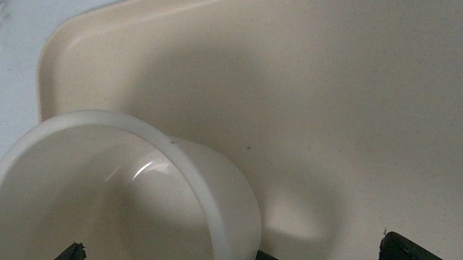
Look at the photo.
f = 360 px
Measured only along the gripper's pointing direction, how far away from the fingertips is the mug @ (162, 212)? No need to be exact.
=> about 8 centimeters
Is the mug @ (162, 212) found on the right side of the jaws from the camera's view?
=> no
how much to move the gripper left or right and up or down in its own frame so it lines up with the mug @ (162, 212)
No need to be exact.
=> 2 centimeters left / 5 centimeters down
